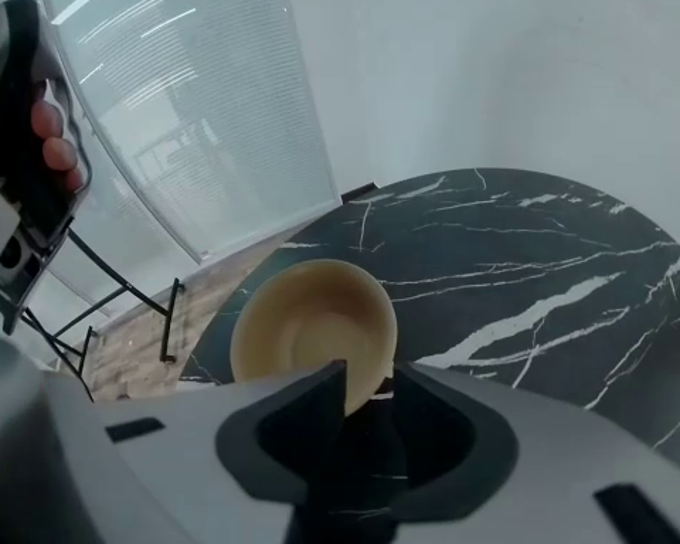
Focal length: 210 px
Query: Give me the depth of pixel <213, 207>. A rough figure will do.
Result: 126 cm.
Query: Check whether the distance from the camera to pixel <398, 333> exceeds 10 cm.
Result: Yes.
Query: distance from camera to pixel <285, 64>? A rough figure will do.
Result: 80 cm.
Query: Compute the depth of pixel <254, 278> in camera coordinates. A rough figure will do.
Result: 25 cm.
